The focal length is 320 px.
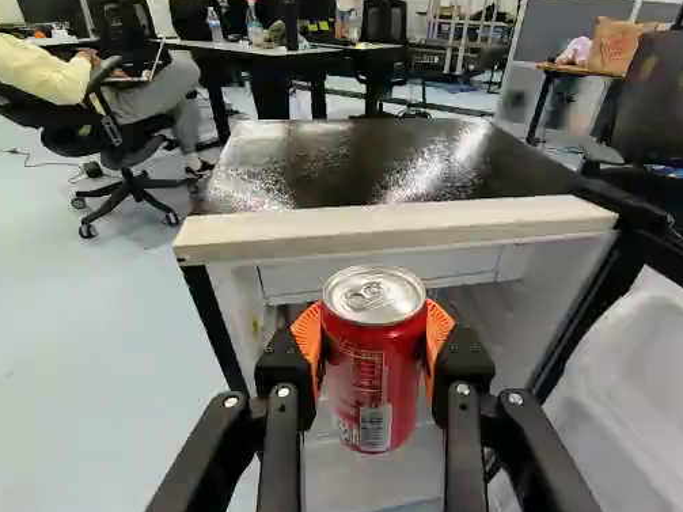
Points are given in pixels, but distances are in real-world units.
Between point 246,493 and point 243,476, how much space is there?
1.63 inches

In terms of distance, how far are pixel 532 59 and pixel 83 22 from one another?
12.456 feet

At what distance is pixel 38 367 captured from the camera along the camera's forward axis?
114.7cm

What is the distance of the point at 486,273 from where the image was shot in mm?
462

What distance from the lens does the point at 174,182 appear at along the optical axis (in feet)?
6.743

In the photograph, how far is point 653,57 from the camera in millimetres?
1042

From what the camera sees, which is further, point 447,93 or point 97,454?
point 447,93

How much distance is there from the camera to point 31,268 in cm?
159.2

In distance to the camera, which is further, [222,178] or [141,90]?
[141,90]

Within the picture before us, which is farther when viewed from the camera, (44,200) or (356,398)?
(44,200)

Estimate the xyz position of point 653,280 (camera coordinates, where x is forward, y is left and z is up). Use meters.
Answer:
(0.285, -0.306, -0.024)

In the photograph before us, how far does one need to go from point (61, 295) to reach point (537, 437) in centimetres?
180.3

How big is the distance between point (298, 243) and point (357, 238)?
5.3 centimetres

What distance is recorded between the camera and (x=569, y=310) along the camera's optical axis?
1.289 ft

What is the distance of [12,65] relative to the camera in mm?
1143

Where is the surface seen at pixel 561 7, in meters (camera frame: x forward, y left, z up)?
(2.499, -1.831, 2.077)

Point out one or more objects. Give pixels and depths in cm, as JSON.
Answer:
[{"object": "drink can", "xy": [372, 387], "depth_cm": 18.6}]

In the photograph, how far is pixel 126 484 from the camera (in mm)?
848
